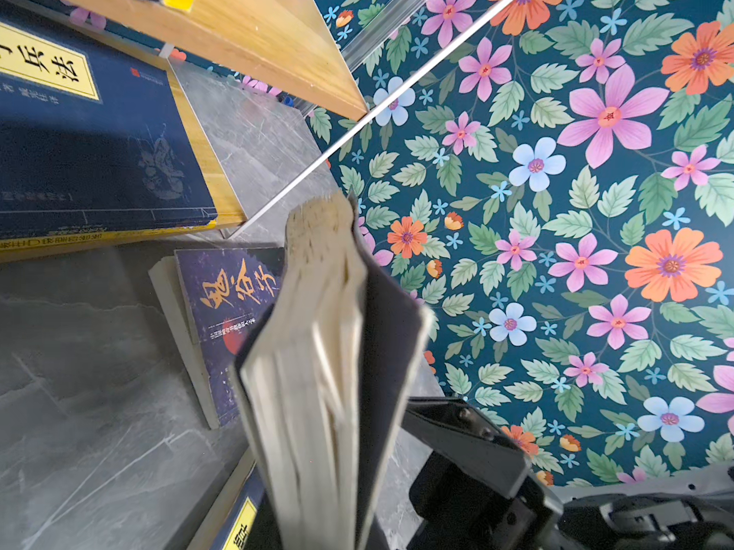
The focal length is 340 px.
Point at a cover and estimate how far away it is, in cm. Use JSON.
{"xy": [231, 280], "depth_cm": 35.4}
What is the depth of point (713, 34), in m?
0.500
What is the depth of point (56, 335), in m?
0.238
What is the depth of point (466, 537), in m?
0.179
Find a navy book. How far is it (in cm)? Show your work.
Pixel: (33, 138)
Edges: (31, 12), (46, 235)
Span in pixels = sqrt((46 - 31)**2 + (235 - 12)**2) = 224 px
True span ~ 13.8 cm
Distance = focal length * true span / span in pixels = 340 * 13.8 / 224 = 20.9 cm
